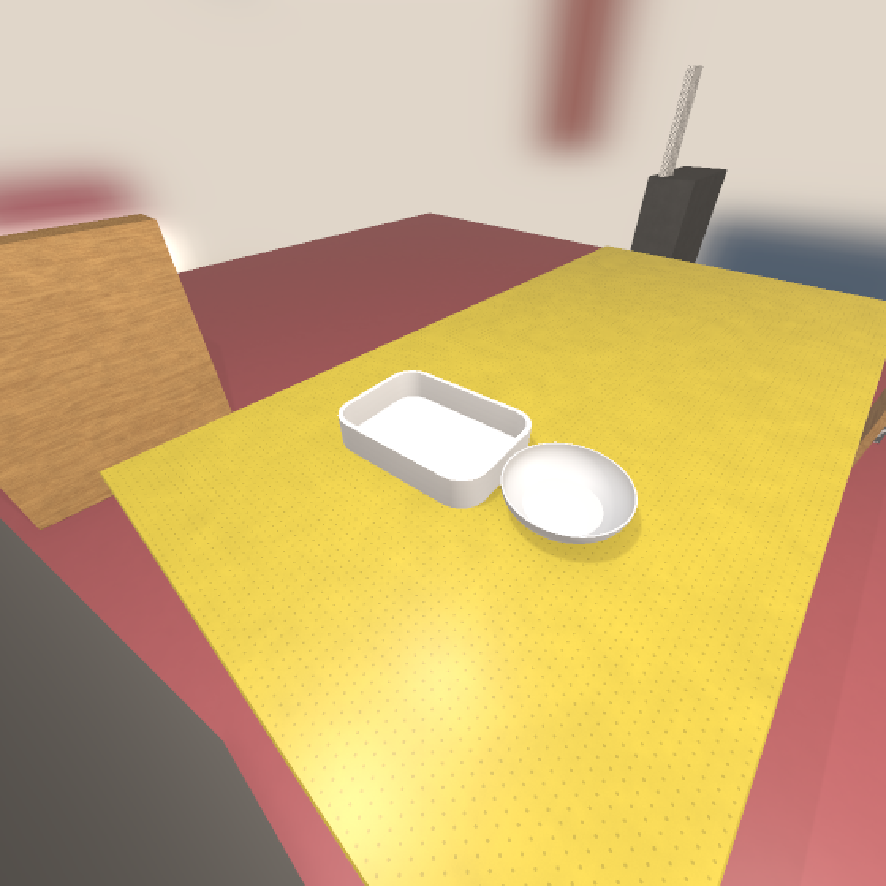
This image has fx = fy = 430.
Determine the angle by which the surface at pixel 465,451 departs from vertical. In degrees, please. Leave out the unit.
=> 90
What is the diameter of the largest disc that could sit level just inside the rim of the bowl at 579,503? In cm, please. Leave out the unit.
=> 16.4
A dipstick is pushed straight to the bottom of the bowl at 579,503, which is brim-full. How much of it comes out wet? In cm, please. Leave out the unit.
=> 4.0
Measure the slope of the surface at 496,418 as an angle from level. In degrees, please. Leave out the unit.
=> 89
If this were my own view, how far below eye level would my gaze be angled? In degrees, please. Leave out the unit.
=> 39
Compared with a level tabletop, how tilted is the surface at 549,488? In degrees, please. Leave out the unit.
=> 0
